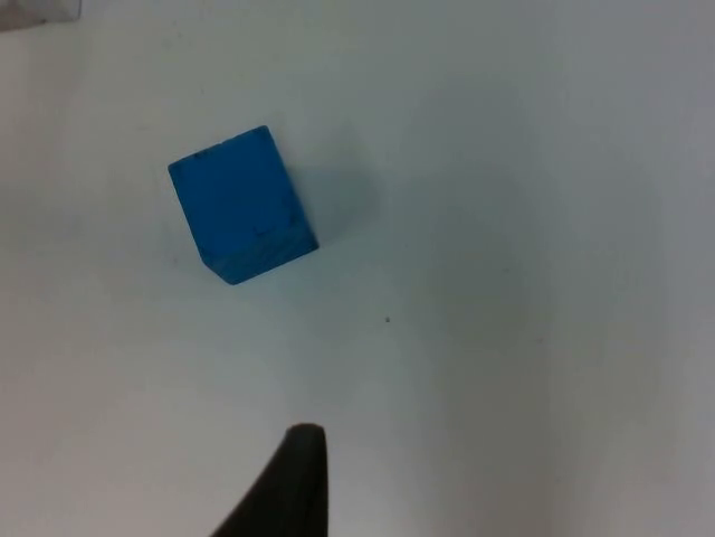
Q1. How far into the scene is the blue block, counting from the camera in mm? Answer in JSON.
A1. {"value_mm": 298}

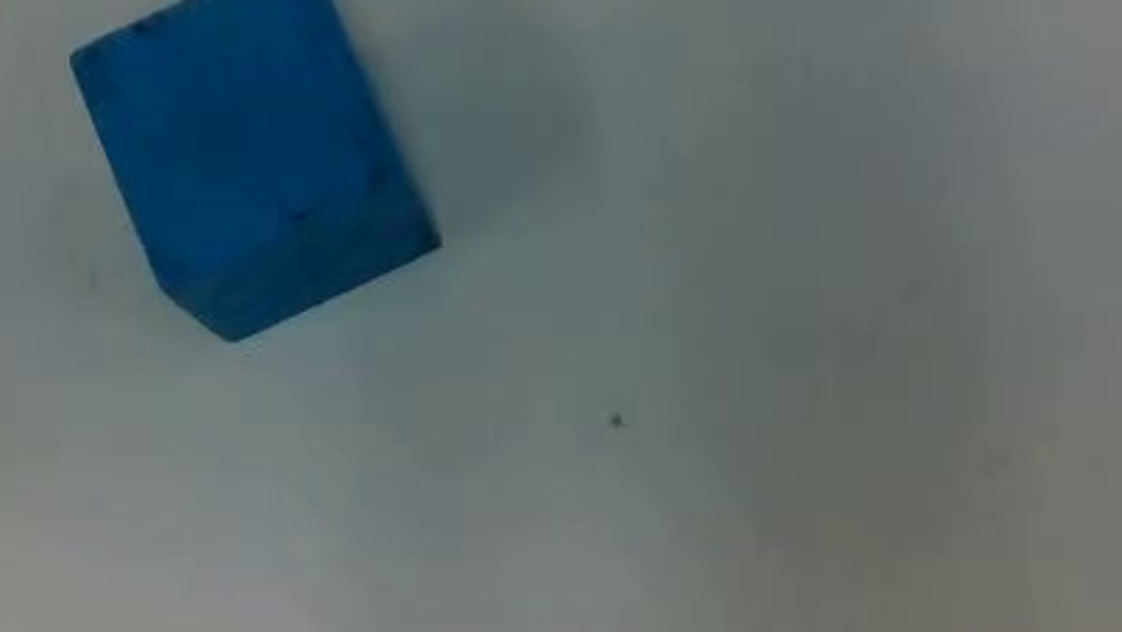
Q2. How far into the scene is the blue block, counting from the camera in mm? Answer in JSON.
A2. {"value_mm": 301}

